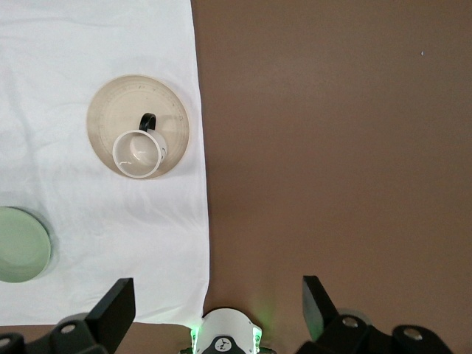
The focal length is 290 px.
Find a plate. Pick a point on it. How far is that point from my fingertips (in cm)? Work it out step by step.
Where the fingertips would meet: at (218, 282), depth ≈ 16.4 cm
Plate: at (130, 96), depth ≈ 61.0 cm
Forward = object depth - fingertip depth = 61.0 - 16.4 = 44.6 cm
Right of the fingertips ≈ -22.0 cm
Down from the fingertips ≈ -23.6 cm
Distance = sqrt(forward^2 + right^2 + down^2) = sqrt(44.6^2 + (-22.0)^2 + (-23.6)^2) = 55.0 cm
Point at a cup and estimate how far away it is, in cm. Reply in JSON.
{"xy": [140, 149], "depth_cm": 63.4}
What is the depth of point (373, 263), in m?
0.702
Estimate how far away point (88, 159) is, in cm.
64.7
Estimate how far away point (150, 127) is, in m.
0.605
